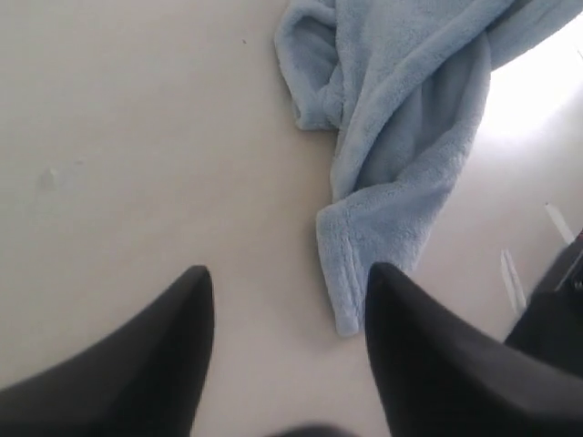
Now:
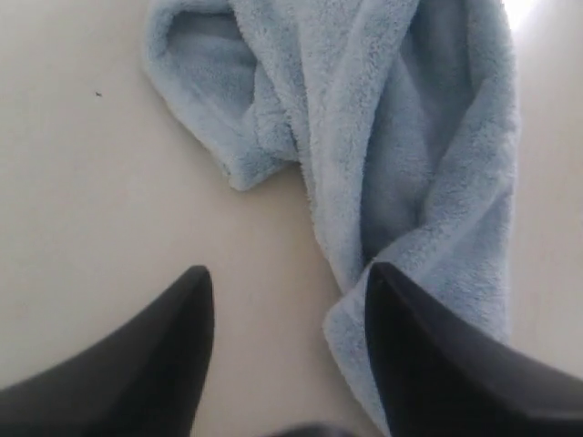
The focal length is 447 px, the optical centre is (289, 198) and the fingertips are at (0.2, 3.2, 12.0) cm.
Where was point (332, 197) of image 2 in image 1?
[351, 149]
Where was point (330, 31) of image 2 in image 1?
[388, 60]
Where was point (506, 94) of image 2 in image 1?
[467, 131]
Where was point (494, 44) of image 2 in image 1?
[474, 104]
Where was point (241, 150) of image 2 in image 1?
[311, 108]
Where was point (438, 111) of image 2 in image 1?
[429, 130]
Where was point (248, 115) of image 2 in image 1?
[322, 90]
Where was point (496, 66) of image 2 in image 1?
[469, 115]
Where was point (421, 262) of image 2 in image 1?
[383, 198]
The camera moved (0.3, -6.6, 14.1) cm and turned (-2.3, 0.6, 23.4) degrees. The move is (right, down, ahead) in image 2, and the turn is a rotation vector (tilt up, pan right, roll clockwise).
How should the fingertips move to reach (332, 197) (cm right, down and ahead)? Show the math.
Same point in image 1: (351, 149)
Lens distortion: small
Corrected for the turn = (351, 149) rotated by (2.3, -0.6, -23.4) degrees = (318, 111)
Disparity in y = 111 - 197 = -86 px
Pixels from centre = 111 - 198 = -87 px
Depth = (focal length * move down - pixels from centre * move ahead) / disparity = (447 * (-6.6) - (-87) * 14.1) / (-86) = (-2950.2 - (-1226.7)) / (-86) = -1723.5 / (-86) = 20.0 cm
Right of the camera = (x - centre x) * depth / focal length = (332 - 289) * 20.0 / 447 = 1.9 cm
Down from the camera = (y - centre y) * depth / focal length = (197 - 198) * 20.0 / 447 = 0.0 cm
From the fingertips = (right, down, depth) - fingertips = (1.9, 0.0, 20.0) - (0.2, 3.2, 12.0) = (1.7, -3.2, 8.0) cm
If I closed now, would that point be between the fingertips? no
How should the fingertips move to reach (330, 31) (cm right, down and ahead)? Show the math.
Same point in image 1: (388, 60)
Lens distortion: small
Corrected for the turn = (388, 60) rotated by (2.3, -0.6, -23.4) degrees = (317, 13)
Disparity in y = 13 - 31 = -18 px
Pixels from centre = 13 - 198 = -185 px
Depth = (focal length * move down - pixels from centre * move ahead) / disparity = (447 * (-6.6) - (-185) * 14.1) / (-18) = (-2950.2 - (-2608.5)) / (-18) = -341.7 / (-18) = 19.0 cm
Right of the camera = (x - centre x) * depth / focal length = (330 - 289) * 19.0 / 447 = 1.7 cm
Down from the camera = (y - centre y) * depth / focal length = (31 - 198) * 19.0 / 447 = -7.1 cm
From the fingertips = (right, down, depth) - fingertips = (1.7, -7.1, 19.0) - (0.2, 3.2, 12.0) = (1.5, -10.3, 7.0) cm
If I closed now, would that point be between the fingertips? no
